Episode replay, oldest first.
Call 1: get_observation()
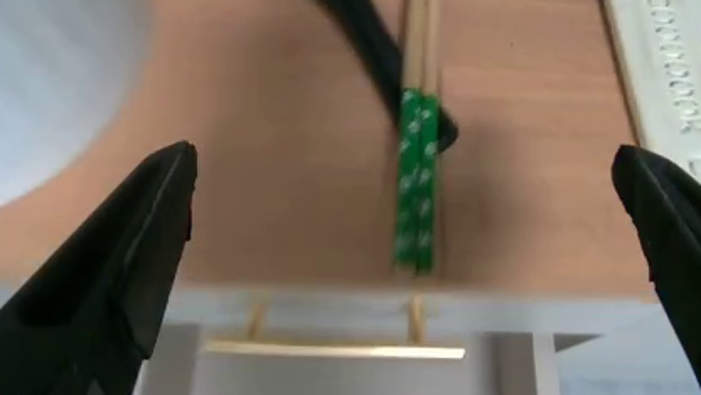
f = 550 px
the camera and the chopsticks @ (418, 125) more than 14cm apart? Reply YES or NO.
YES

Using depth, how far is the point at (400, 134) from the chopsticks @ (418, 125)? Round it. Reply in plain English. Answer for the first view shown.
About 1cm.

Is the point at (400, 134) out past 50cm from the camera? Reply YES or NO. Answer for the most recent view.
NO

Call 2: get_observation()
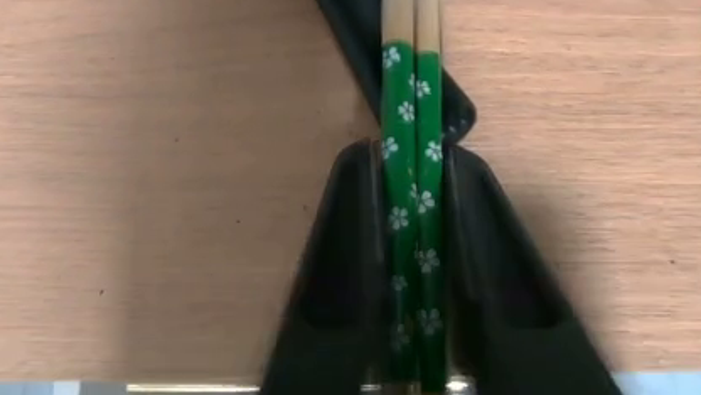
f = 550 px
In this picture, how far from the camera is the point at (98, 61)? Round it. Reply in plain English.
Roughly 16cm.

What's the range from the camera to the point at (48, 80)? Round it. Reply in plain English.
It's 16cm away.

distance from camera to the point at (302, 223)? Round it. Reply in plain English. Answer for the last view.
Roughly 14cm.

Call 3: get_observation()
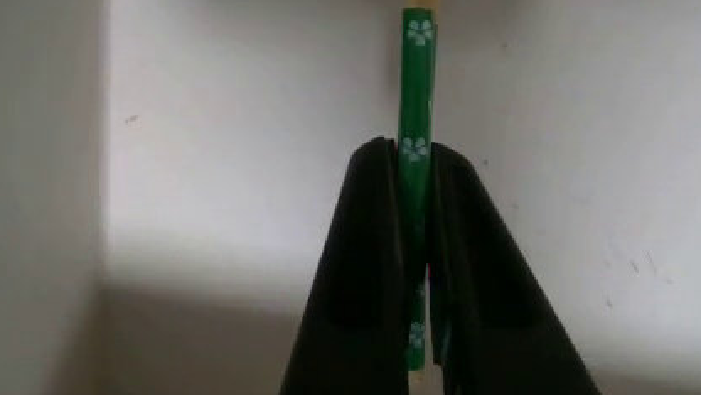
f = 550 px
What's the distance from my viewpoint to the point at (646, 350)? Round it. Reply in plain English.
About 22cm from the camera.

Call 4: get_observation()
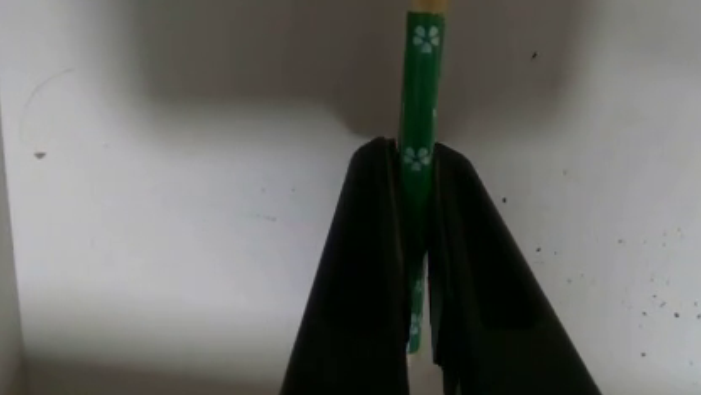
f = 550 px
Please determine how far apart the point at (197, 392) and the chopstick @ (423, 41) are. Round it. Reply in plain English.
~14cm

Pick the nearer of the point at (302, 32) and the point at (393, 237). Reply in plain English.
The point at (393, 237) is closer.

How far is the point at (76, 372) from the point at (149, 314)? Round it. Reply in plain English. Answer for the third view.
Around 3cm, point to point.

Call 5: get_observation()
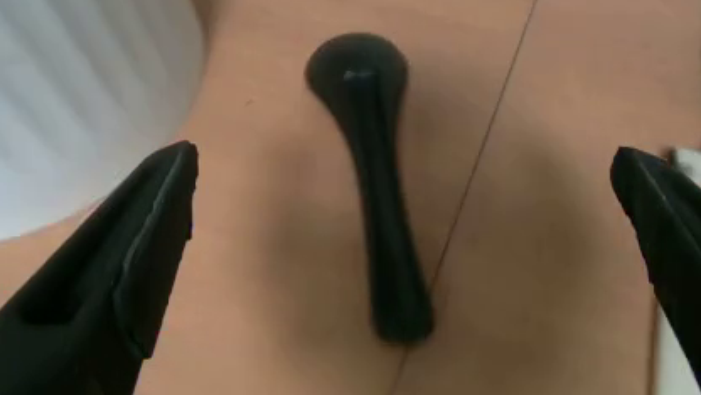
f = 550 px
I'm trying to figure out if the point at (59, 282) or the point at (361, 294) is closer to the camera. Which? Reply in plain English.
The point at (59, 282) is closer to the camera.

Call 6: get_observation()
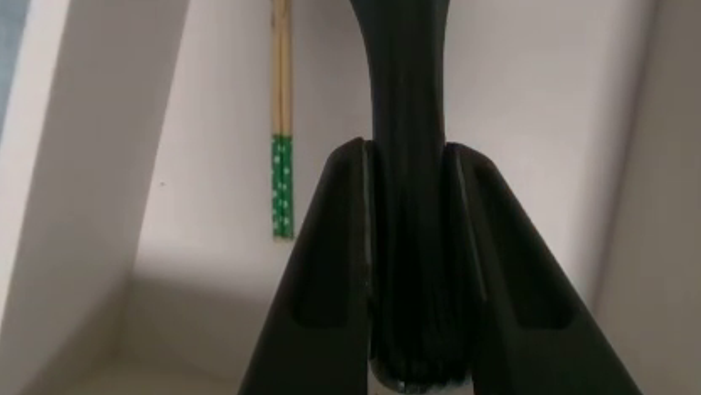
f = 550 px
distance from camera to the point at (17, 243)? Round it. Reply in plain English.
That's 26cm.

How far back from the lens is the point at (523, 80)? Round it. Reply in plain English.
The camera is 41cm from the point at (523, 80).

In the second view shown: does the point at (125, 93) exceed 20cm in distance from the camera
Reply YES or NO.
NO

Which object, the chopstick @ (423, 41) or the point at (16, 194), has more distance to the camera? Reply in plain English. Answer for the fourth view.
The point at (16, 194), I'd say.

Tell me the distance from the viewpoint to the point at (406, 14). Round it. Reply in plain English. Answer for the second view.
I'd say 14cm.

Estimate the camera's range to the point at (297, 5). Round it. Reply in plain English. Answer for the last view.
Roughly 39cm from the viewpoint.

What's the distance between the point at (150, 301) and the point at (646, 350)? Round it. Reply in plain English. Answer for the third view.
I get 20cm.

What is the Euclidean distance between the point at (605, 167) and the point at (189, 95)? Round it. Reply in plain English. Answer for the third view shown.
About 14cm, straight-line.

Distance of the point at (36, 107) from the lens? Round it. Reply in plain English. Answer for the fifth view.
Somewhere near 19cm.

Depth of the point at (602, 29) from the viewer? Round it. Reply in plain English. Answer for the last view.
Its depth is about 41cm.

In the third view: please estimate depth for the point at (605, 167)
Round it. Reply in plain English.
Maybe 19cm.

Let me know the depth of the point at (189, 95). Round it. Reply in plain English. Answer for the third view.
I'd estimate 18cm.

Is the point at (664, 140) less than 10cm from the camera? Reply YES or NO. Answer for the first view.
NO

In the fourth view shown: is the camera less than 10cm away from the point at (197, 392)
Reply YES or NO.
NO

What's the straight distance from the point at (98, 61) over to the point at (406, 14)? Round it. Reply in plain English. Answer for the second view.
It comes to 9cm.

